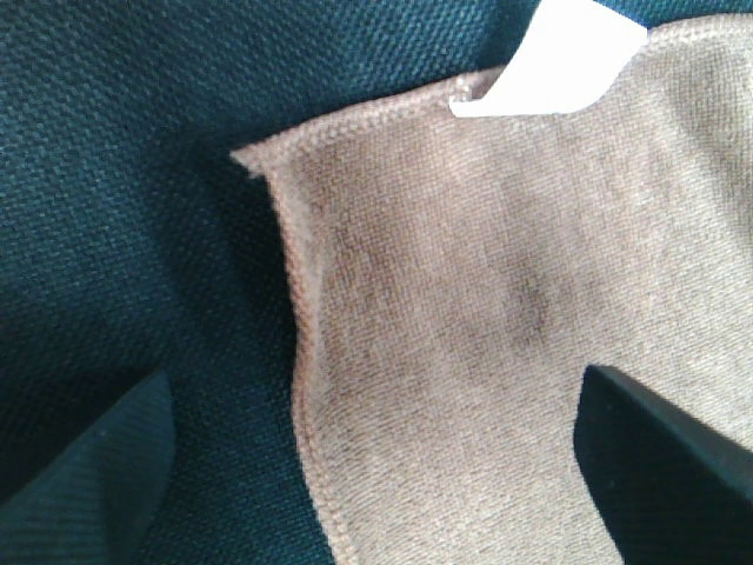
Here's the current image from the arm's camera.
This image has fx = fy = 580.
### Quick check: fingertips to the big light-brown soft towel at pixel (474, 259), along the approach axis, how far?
Roughly 25 mm.

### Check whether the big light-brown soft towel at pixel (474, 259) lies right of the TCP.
Yes

